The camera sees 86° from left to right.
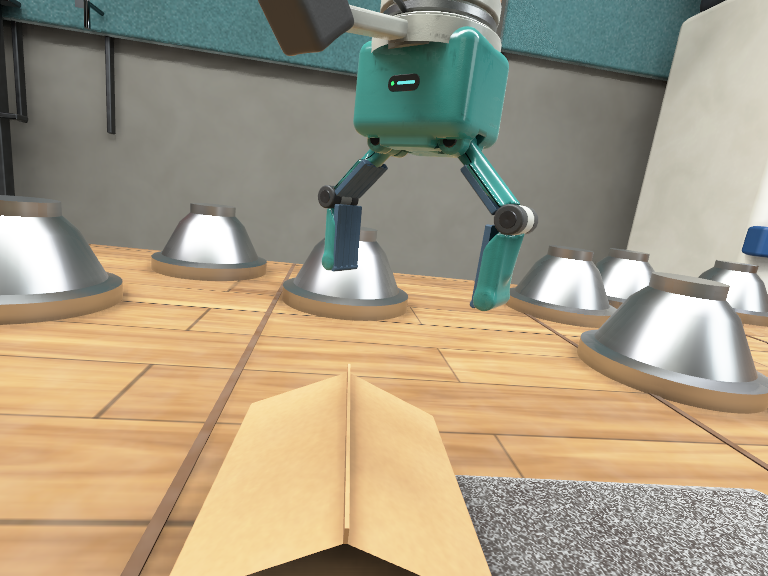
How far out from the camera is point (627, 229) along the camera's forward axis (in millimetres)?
3178

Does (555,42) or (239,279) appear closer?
(239,279)

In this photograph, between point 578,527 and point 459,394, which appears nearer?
point 578,527

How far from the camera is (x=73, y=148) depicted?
2609mm

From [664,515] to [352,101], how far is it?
2832mm

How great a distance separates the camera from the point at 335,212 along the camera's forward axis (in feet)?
0.87

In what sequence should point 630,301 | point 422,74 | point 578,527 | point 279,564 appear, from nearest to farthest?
point 279,564, point 422,74, point 578,527, point 630,301

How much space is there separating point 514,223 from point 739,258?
8.654 ft

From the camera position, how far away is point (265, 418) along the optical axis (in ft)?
1.04

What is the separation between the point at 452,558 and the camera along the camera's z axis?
0.691 ft

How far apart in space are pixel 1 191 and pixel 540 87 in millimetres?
3453

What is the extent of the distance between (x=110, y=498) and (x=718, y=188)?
2942 millimetres

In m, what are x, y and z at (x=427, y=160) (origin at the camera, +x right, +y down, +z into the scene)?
(0.302, -0.886, 2.883)

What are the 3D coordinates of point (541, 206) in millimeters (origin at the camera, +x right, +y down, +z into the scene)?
(1160, -600, 3056)

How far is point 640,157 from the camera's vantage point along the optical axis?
3060 millimetres

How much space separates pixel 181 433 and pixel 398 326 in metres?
0.47

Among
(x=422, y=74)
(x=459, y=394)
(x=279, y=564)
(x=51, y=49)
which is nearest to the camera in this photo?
(x=279, y=564)

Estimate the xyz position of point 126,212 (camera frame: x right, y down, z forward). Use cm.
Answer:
(-169.5, -49.7, 273.0)

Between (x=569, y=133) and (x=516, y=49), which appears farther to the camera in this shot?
(x=569, y=133)

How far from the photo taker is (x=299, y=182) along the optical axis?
2816mm

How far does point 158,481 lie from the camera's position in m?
0.33

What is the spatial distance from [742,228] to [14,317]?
9.380 ft

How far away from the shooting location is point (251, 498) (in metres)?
0.23
